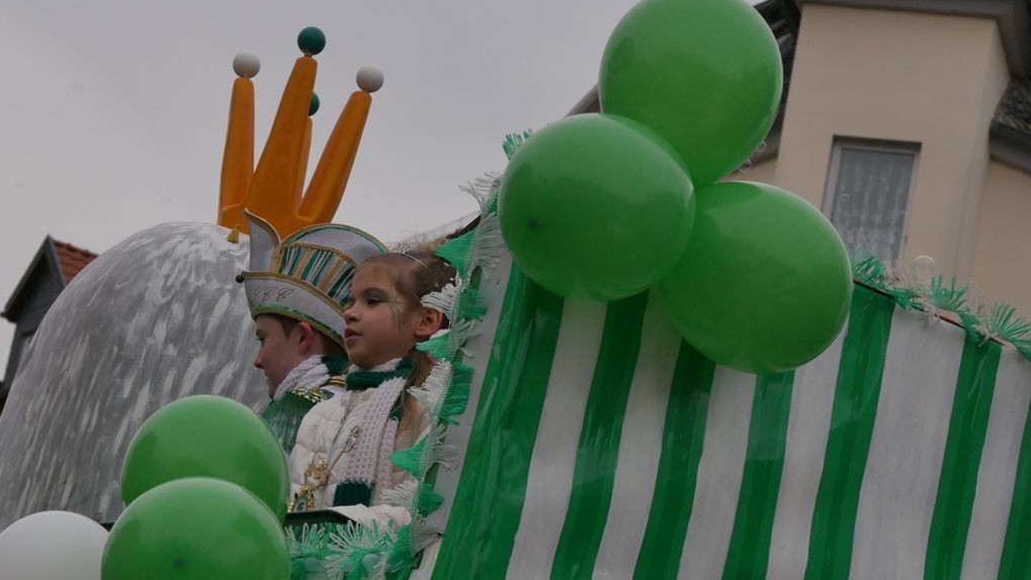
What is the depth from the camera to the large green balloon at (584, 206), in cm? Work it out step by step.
Opposite edges: (496, 210), (695, 208)
Physical size parallel to the image plane ~ 31.2 cm
Size in pixels = sqrt((695 - 496)**2 + (210 - 208)**2) = 199 px
Focal length ~ 1920 px
Distance from the camera = focal length * physical size / size in pixels = 1920 * 31.2 / 199 = 301.0 cm
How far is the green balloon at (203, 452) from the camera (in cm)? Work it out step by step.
Opposite edges: (122, 467), (288, 467)
Physical size parallel to the image plane ~ 30.4 cm
Size in pixels = 288 - 122 = 166 px
Distance from the camera = focal length * physical size / size in pixels = 1920 * 30.4 / 166 = 351.6 cm
